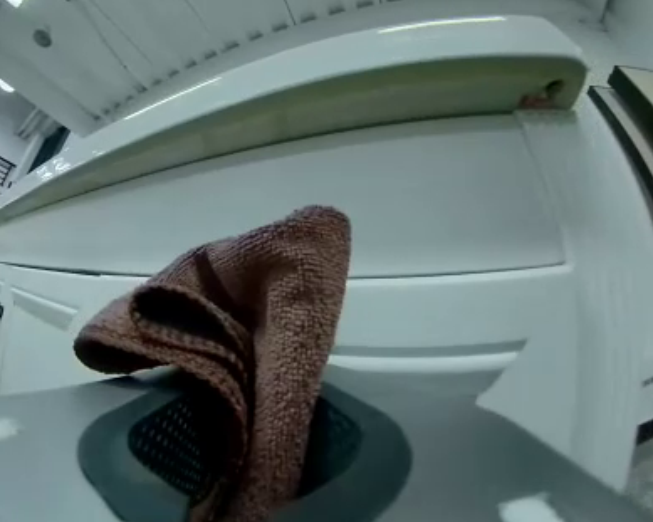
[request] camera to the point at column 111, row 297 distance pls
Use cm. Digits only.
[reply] 14.5
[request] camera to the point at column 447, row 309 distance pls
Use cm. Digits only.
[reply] 10.9
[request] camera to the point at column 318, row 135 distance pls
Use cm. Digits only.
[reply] 15.4
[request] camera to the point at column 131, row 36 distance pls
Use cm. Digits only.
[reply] 132.3
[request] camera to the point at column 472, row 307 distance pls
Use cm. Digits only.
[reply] 10.8
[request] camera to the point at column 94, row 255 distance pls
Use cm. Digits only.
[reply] 16.9
